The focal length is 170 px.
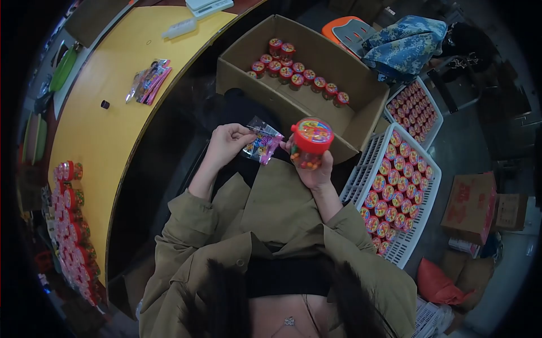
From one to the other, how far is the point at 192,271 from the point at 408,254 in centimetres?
81.5

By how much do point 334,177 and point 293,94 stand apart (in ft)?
1.616

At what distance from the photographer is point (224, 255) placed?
0.185 metres

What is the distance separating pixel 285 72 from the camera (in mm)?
769

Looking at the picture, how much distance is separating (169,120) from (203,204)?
60.9 cm

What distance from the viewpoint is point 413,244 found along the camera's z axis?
0.558 meters

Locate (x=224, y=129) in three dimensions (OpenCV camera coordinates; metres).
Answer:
(-0.115, -0.077, 0.326)

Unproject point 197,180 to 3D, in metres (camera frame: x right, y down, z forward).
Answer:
(-0.167, 0.024, 0.313)

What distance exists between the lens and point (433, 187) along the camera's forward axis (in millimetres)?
602

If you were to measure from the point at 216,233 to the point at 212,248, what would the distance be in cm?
20.8

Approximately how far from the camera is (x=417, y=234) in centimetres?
56.4

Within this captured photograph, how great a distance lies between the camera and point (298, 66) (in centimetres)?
78.3

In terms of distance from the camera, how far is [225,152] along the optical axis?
0.319 m

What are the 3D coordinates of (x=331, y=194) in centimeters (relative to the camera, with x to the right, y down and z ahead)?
(10.6, 5.8, 36.5)

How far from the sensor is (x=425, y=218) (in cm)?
57.1

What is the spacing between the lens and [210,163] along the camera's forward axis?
316 millimetres
